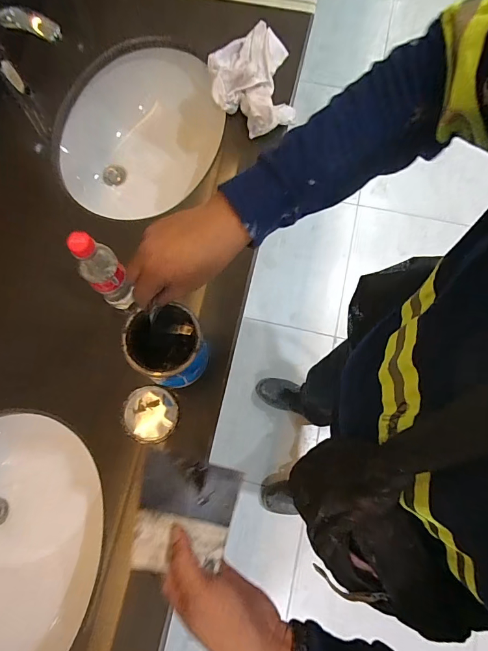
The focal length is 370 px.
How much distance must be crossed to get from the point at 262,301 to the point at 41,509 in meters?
1.042

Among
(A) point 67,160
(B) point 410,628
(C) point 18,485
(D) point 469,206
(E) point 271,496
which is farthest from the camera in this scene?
(D) point 469,206

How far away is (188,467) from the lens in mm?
357

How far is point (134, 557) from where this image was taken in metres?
0.307

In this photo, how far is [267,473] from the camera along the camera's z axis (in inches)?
52.07

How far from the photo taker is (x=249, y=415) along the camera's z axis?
137.1 cm

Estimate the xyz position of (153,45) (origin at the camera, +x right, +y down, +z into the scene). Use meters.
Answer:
(-0.197, -0.604, 0.811)

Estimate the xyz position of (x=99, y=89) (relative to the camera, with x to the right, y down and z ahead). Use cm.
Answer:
(-33.2, -53.8, 84.5)

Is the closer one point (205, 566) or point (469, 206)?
point (205, 566)

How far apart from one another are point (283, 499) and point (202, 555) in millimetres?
995

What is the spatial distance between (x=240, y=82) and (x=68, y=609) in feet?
3.171

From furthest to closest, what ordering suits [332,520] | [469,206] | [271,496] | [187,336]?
[469,206]
[271,496]
[187,336]
[332,520]

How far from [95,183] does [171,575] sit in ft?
2.904

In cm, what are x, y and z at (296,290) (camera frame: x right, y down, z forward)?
(21.7, -14.3, 153.8)

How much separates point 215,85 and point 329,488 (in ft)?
2.351

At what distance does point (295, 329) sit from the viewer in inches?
58.98

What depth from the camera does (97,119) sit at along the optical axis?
872mm

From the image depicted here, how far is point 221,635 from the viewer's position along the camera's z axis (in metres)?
0.282

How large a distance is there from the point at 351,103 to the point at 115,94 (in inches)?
28.90

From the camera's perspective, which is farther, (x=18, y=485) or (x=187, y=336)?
(x=18, y=485)

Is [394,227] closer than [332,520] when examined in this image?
No

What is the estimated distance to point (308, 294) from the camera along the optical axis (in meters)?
1.550

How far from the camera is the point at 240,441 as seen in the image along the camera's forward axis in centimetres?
133.6
